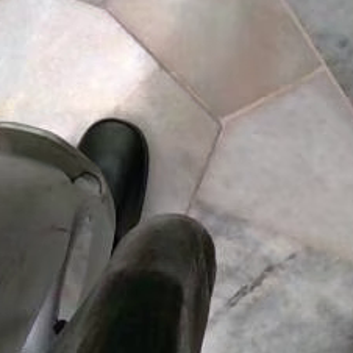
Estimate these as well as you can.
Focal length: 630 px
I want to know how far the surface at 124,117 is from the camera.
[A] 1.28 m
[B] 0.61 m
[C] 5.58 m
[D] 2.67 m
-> [B] 0.61 m
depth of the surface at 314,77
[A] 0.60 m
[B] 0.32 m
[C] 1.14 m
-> [A] 0.60 m
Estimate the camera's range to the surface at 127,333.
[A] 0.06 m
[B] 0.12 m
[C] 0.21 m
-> [A] 0.06 m
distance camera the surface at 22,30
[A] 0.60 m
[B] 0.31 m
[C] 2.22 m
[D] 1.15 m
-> [A] 0.60 m
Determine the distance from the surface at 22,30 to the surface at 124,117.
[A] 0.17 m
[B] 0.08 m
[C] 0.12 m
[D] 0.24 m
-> [C] 0.12 m
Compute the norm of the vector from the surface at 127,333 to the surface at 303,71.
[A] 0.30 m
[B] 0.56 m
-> [B] 0.56 m
